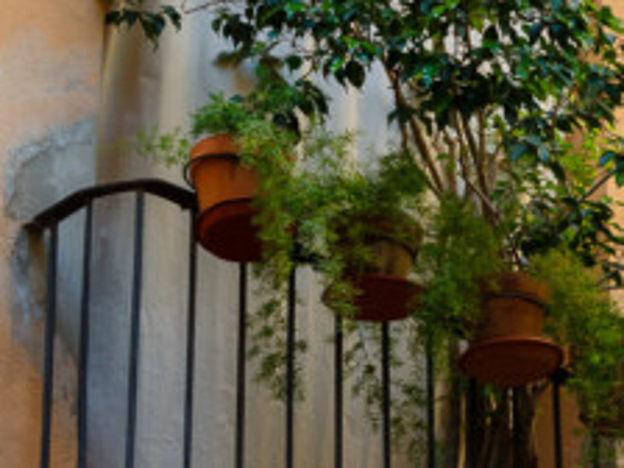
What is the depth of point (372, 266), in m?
6.09
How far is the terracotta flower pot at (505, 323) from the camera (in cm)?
626.4
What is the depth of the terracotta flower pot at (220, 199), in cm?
598.0
